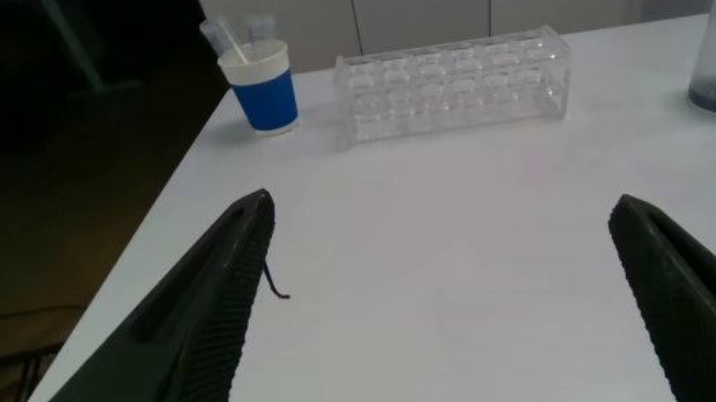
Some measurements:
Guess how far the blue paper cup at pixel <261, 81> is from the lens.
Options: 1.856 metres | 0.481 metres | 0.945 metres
0.481 metres
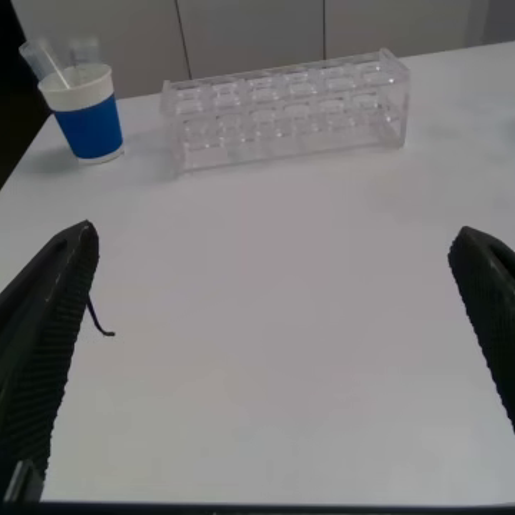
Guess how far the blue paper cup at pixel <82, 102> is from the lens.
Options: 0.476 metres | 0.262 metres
0.476 metres
